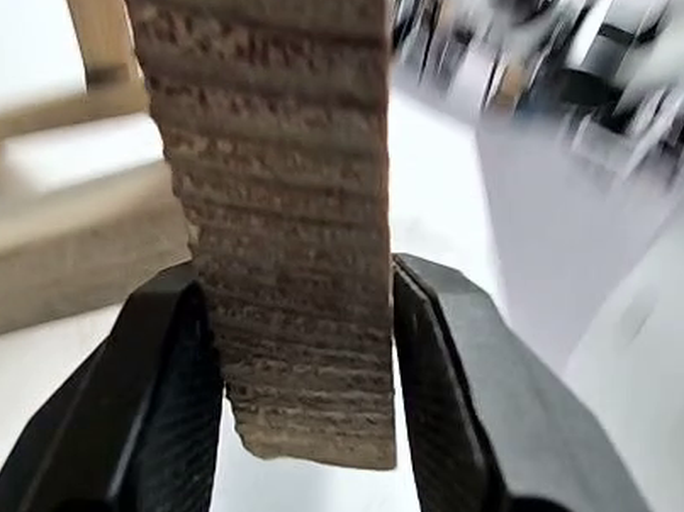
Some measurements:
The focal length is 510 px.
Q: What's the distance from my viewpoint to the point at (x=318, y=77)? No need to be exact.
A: The camera is 6 centimeters from the point at (x=318, y=77).
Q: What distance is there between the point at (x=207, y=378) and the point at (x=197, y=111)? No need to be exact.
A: That's roughly 4 centimeters.
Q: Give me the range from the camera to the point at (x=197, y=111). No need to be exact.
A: It's roughly 6 centimeters from the lens.
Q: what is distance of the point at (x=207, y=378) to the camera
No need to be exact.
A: Somewhere near 8 centimeters.
